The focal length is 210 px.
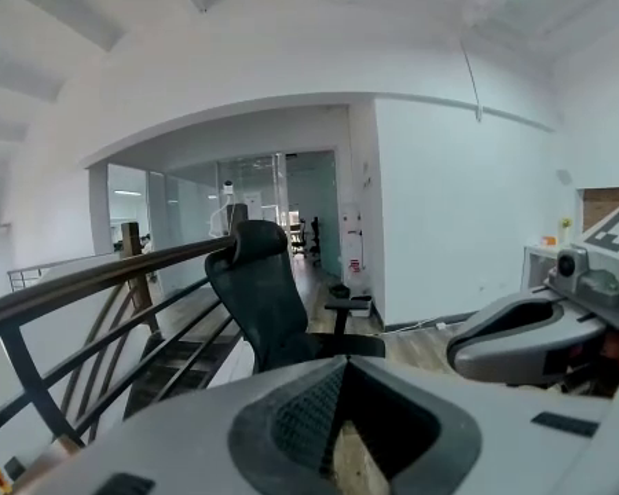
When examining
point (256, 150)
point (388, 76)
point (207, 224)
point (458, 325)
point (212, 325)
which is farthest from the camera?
point (207, 224)

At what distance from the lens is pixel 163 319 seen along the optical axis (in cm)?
267.2

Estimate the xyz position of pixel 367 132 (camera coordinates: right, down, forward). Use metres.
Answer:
(0.562, -1.182, 1.910)

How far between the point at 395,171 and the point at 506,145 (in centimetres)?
131.7

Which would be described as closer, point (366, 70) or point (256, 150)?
point (366, 70)

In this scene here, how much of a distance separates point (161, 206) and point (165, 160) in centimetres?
95.0

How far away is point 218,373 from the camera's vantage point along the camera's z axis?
1.38 meters

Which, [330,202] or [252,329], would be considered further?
[330,202]

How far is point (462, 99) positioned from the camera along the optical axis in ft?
4.55

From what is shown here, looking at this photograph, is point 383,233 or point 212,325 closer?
point 383,233

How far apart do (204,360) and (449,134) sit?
10.713 feet

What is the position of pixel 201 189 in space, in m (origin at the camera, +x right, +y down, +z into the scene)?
(-2.211, -1.178, 4.047)

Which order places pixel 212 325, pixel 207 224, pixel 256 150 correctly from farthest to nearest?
pixel 207 224 > pixel 256 150 > pixel 212 325

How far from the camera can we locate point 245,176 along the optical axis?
3.84 m

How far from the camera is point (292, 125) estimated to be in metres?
3.48

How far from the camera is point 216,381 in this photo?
130.0 cm

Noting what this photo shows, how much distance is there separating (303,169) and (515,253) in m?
3.95

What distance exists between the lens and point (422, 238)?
1.66m

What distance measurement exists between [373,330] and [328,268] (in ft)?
9.19

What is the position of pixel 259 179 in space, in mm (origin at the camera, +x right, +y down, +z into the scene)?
(-955, -1266, 3824)

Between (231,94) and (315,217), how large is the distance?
3.16 m

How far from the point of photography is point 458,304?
1.70 metres

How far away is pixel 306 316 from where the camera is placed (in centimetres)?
114.0
